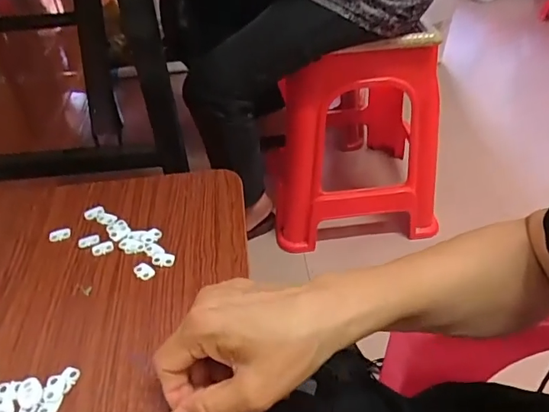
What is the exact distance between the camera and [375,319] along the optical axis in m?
0.295

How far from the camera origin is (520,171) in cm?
195.9

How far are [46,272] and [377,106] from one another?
107.1 centimetres

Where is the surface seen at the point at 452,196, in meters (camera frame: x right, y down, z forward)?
(0.740, -0.041, 1.946)

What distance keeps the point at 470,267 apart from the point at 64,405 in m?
0.301

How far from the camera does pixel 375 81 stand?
0.909 meters

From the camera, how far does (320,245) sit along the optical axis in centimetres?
112.3

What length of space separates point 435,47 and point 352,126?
1.529ft

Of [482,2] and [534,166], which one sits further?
[482,2]

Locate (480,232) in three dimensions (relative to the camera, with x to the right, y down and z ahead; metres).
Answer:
(0.168, 0.021, 0.380)

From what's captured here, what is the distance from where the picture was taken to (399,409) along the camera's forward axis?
15.39 inches

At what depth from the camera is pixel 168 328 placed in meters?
0.362

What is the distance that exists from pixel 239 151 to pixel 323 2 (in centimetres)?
40.0

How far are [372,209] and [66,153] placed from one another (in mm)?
670

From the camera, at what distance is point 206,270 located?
0.401 metres

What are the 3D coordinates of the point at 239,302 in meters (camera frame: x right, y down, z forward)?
(-0.021, 0.059, 0.285)

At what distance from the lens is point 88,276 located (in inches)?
15.87

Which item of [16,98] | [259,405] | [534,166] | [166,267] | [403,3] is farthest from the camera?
[534,166]

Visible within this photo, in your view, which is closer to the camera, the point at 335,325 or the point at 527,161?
the point at 335,325

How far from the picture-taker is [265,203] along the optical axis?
1134mm

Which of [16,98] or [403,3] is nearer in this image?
[403,3]

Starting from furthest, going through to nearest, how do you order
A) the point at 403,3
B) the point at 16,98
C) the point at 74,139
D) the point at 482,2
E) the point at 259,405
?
the point at 482,2
the point at 74,139
the point at 16,98
the point at 403,3
the point at 259,405

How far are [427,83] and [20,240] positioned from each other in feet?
2.584
